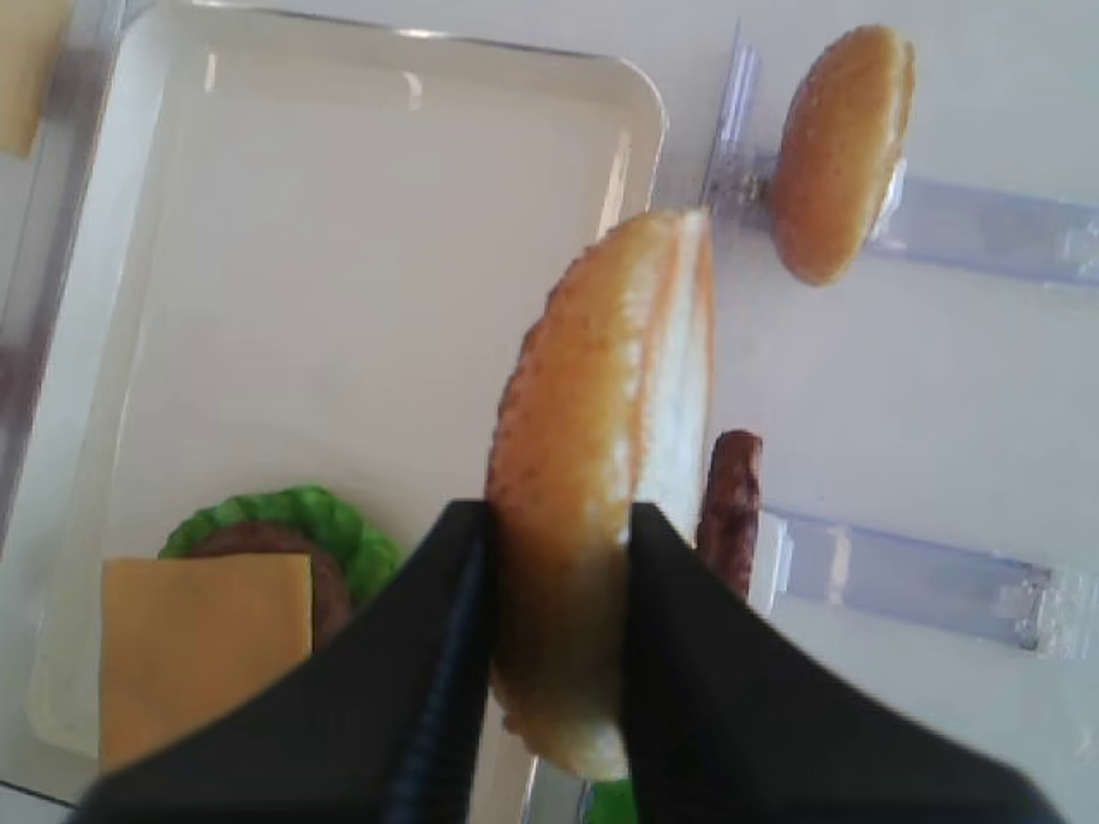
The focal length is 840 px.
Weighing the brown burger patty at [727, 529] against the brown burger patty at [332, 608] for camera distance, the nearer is the brown burger patty at [727, 529].
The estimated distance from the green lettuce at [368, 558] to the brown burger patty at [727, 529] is 6.4 in.
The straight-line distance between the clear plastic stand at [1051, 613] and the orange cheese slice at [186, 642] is 13.5 in.
